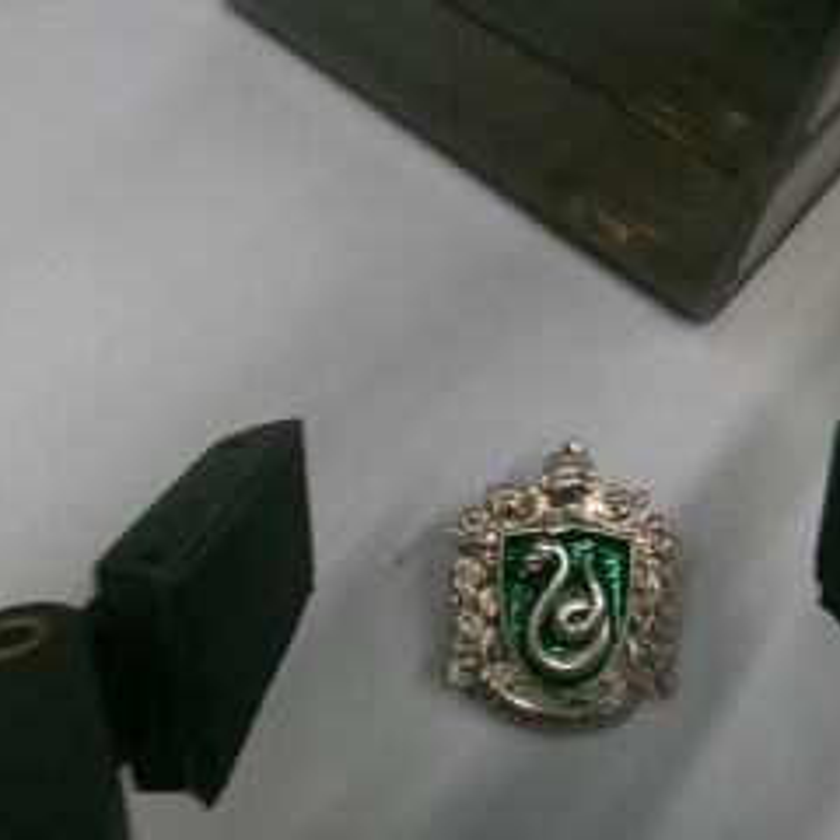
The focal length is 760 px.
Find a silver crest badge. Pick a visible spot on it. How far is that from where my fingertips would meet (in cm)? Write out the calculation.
Where the fingertips would meet: at (565, 470), depth: about 11.4 cm
Silver crest badge: at (558, 603), depth: about 10.8 cm
Ahead = object depth - fingertip depth = 10.8 - 11.4 = -0.6 cm
Right of the fingertips: about -0.1 cm
Down from the fingertips: about 1.9 cm
Distance = sqrt(ahead^2 + right^2 + down^2) = sqrt((-0.6)^2 + (-0.1)^2 + 1.9^2) = 2.0 cm
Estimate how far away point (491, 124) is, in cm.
13.6
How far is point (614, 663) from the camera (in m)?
0.11
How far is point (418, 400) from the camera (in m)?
0.13
